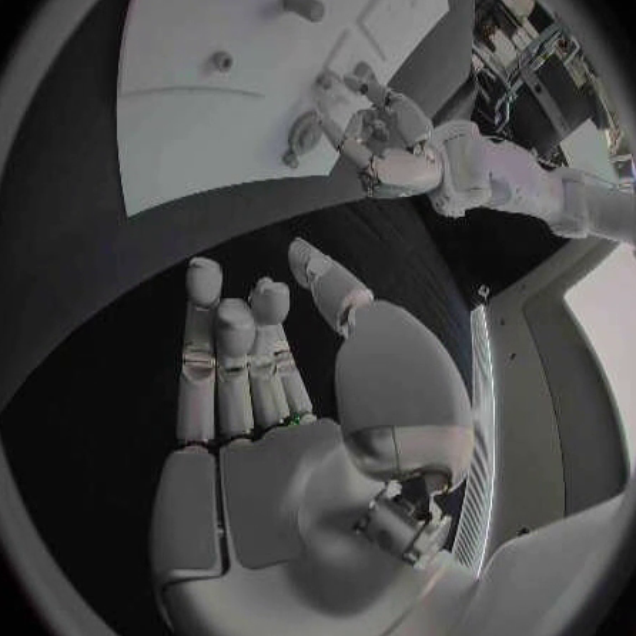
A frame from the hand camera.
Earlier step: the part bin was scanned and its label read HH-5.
Question: From where the camera sits, does the spot near (178, 126) lie nearer than the spot at (277, 198)? (yes/no)
Answer: Yes.

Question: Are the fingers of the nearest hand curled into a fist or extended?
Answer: Extended

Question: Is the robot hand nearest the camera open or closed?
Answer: Open, holding nothing

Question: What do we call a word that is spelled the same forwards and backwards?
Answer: A word that is spelled the same forwards and backwards is called a palindrome.

Question: distance from camera to the spot at (411, 290) in centimeters? Roughly is fine. Write numbers in words.
Answer: One hundred fifty-one centimetres.

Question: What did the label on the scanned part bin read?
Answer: The label on the part bin read HH-5.

Question: How far apart, point to point, are the spot at (419, 265) and the spot near (178, 126) in centimeters? Roughly is fine. Write numbers in words.
Answer: One hundred eighty-nine centimetres.

Question: Work out how far the spot at (287, 130) is from the spot at (314, 187). In centimeters, please. Roughly is fine. Write numbers in words.
Answer: Twenty centimetres.

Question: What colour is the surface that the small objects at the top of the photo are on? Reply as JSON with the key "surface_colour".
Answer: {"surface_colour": "white"}

